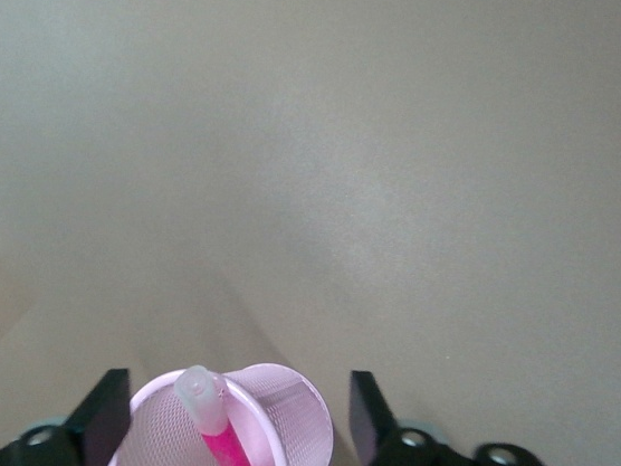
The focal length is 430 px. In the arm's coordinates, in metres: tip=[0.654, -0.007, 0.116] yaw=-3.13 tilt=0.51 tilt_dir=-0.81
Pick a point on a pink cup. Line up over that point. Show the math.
Pink cup: at (298, 411)
Spot straight below the gripper: (275, 394)
Error right in the image ≈ 0.002 m
Error up in the image ≈ -0.010 m
Image right, in the arm's axes = (cos(yaw), sin(yaw)) = (cos(-3.13), sin(-3.13)) = (-1.000, -0.012)
Image up, in the arm's axes = (-sin(yaw), cos(yaw)) = (0.012, -1.000)
Move = error right × image right + error up × image up = 0.002 × (-1.000, -0.012) + (-0.010) × (0.012, -1.000) = (-0.002, 0.010) m
Goal = tip + move = (0.654, -0.007) + (-0.002, 0.010) = (0.652, 0.003) m
Length of the move = √((-0.002)² + 0.010²) = 0.010 m
Lined up before the move (within 0.02 m)? 0.010 < 0.02, so yes
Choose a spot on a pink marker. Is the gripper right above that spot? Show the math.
Pink marker: at (221, 439)
Spot straight below the gripper: (275, 394)
Error right in the image ≈ -0.027 m
Error up in the image ≈ -0.020 m
Image right, in the arm's axes = (cos(yaw), sin(yaw)) = (cos(-3.13), sin(-3.13)) = (-1.000, -0.012)
Image up, in the arm's axes = (-sin(yaw), cos(yaw)) = (0.012, -1.000)
Move = error right × image right + error up × image up = -0.027 × (-1.000, -0.012) + (-0.020) × (0.012, -1.000) = (0.027, 0.020) m
Goal = tip + move = (0.654, -0.007) + (0.027, 0.020) = (0.681, 0.013) m
Length of the move = √(0.027² + 0.020²) = 0.034 m
Lined up (within 0.02 m)? 0.034 ≥ 0.02, so no
